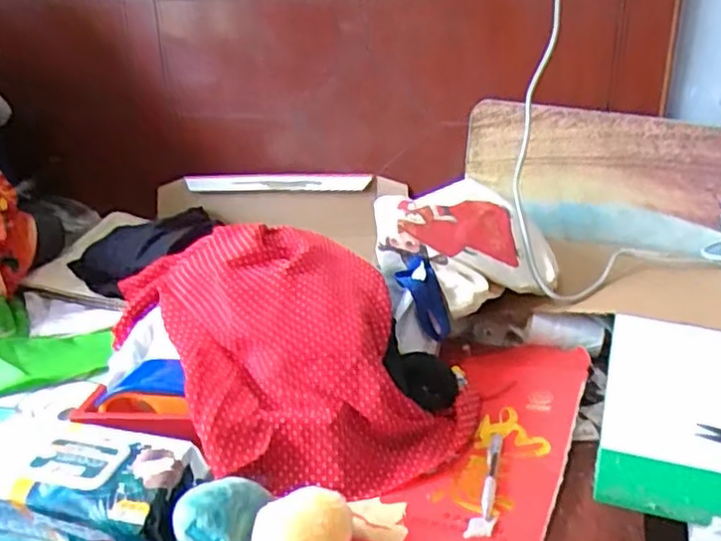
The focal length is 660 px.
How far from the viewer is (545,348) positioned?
87.4cm

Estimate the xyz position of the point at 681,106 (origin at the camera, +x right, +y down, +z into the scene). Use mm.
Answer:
(476, -242, 967)

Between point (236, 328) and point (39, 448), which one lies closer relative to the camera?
point (39, 448)

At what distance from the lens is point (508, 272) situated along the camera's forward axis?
2.756 feet

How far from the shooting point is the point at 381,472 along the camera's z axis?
2.244ft

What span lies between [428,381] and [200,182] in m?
0.669

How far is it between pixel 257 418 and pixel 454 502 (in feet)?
0.712

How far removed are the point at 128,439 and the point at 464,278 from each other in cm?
43.4

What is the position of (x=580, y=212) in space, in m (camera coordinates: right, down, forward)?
(0.348, -0.092, 1.036)

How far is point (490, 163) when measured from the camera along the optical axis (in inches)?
41.84

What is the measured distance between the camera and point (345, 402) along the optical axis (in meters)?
0.696

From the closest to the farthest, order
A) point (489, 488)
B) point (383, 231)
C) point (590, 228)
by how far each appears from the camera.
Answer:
point (489, 488) → point (383, 231) → point (590, 228)

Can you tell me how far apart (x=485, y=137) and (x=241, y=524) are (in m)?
0.704

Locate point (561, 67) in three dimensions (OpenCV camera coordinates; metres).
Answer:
(0.303, -0.307, 0.990)

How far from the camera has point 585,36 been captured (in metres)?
0.974

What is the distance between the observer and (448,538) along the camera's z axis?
0.606m

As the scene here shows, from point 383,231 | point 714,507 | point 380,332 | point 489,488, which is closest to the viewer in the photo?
point 714,507

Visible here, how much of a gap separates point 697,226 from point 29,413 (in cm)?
93.6

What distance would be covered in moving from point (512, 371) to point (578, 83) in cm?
46.8

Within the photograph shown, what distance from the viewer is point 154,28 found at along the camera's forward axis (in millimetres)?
1367

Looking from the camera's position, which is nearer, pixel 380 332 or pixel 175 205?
pixel 380 332

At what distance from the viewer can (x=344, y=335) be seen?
723mm

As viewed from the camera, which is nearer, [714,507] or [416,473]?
[714,507]
